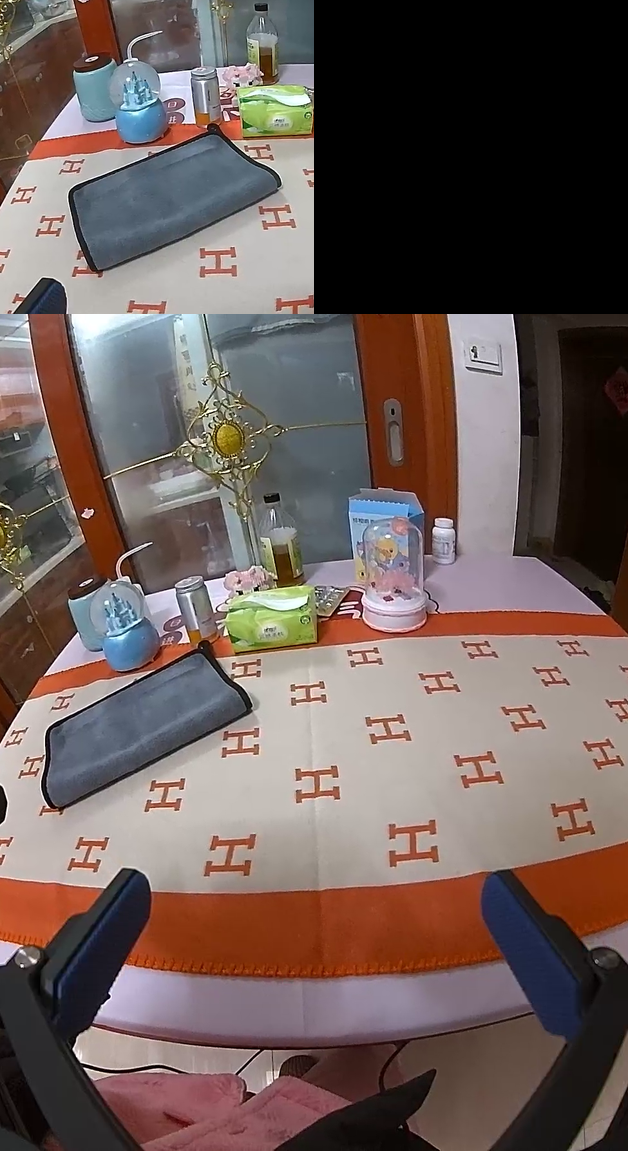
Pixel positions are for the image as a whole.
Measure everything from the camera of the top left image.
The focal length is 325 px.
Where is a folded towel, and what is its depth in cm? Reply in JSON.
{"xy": [171, 199], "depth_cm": 47.9}
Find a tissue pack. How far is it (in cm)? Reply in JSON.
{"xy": [276, 111], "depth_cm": 55.3}
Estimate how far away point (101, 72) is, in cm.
63.4
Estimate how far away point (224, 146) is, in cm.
55.8
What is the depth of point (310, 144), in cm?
56.3
